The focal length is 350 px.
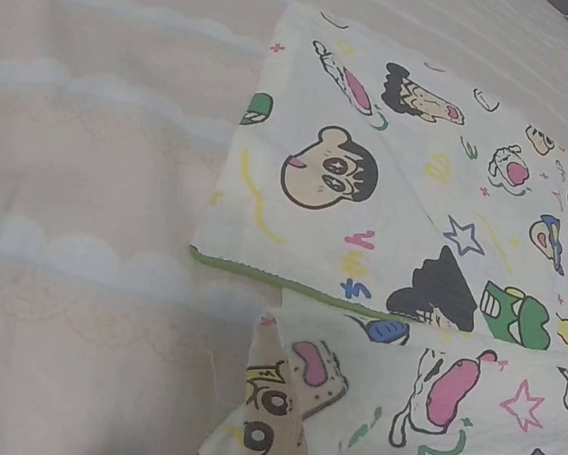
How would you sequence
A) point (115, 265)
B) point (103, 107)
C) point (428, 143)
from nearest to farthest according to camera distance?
point (115, 265) < point (103, 107) < point (428, 143)

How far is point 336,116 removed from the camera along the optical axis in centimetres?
17.4

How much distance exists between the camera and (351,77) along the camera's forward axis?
202 millimetres

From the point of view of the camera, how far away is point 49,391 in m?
0.090

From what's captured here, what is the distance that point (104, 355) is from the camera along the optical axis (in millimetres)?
101

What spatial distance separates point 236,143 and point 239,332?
7.9 cm

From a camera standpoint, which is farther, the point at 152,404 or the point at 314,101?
the point at 314,101

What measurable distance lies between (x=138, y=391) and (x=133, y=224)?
0.193 feet

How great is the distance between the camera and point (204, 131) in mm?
157

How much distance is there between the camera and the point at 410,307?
13.1 centimetres

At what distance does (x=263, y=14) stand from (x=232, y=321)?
8.00 inches

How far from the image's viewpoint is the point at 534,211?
20.9 centimetres

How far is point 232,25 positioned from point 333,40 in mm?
63

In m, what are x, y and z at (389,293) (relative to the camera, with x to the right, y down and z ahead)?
(0.041, 0.025, 0.132)

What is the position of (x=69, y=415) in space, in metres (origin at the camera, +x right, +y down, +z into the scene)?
(-0.067, 0.054, 0.089)

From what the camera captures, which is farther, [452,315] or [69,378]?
[452,315]

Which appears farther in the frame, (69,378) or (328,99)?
(328,99)

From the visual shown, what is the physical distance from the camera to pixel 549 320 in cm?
15.9

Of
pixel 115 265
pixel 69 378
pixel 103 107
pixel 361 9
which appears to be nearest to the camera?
pixel 69 378

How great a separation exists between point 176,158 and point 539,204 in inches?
9.39

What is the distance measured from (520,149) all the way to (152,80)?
0.852 ft

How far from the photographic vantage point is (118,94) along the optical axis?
0.152 metres

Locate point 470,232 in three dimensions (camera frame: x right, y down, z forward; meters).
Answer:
(0.103, 0.000, 0.179)
